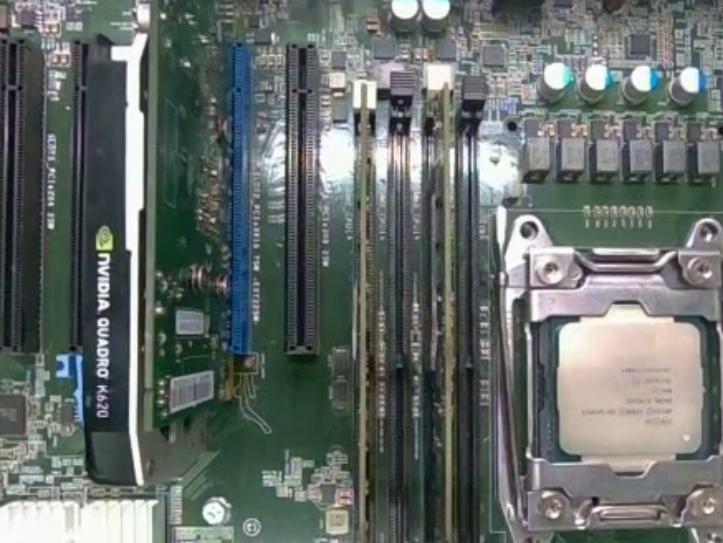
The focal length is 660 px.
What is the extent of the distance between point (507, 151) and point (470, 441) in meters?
0.088

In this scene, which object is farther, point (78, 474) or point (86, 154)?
point (78, 474)

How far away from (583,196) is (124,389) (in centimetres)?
14.1

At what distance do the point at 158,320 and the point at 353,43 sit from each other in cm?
11.5

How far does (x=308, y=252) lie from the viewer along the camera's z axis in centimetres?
19.6

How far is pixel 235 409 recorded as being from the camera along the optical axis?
0.194 meters

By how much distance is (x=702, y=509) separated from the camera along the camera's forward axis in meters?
0.182

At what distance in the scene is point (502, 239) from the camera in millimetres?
195

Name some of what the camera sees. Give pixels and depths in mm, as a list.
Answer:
- motherboard [298,462]: 192 mm

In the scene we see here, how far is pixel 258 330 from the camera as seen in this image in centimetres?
19.7

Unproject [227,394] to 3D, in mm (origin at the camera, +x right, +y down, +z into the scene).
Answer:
(-37, 35, 184)

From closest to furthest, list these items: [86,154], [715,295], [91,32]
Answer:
[86,154] → [715,295] → [91,32]

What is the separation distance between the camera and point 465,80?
0.183m

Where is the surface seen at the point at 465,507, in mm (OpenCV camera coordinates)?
(31, 70, 187)

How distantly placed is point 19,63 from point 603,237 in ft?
0.580

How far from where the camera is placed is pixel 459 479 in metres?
0.188

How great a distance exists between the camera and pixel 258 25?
207 mm
